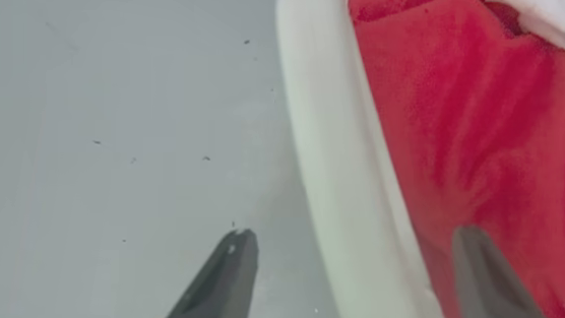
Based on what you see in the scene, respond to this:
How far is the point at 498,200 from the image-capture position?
179 mm

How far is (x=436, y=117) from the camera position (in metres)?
0.190

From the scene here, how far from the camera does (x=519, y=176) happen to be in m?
0.176

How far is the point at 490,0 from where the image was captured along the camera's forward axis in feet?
0.692

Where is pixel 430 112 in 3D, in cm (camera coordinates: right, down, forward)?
(5.7, -1.8, 19.0)

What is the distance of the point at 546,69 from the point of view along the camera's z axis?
186 mm

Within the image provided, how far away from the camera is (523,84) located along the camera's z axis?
0.185 m

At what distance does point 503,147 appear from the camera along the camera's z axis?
0.183 metres

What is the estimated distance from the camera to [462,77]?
0.190 metres

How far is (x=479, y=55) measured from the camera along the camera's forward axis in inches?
7.44
